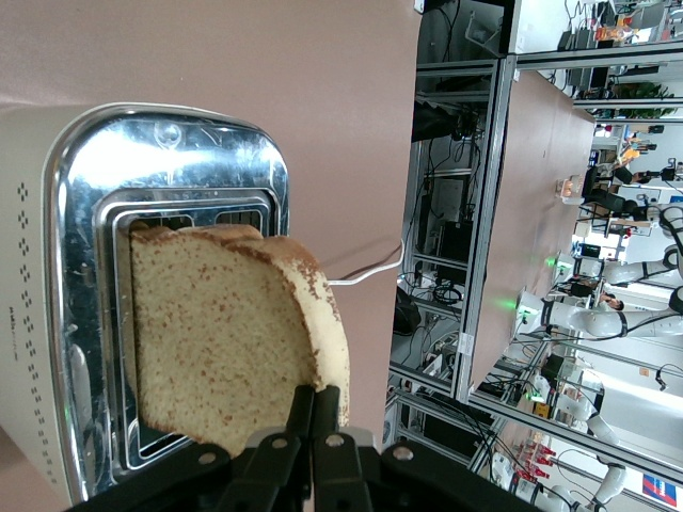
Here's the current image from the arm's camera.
The depth of the point at (192, 77) is sixteen inches.
The estimated distance from the point at (299, 136) to the point at (192, 77) is seven inches.
The estimated depth of the point at (115, 468) from the camera is nine inches.
Measured from the camera, the point at (299, 136) is twenty-one inches away.
Depth-wise, of the point at (22, 325) and the point at (366, 325), the nearer is the point at (22, 325).
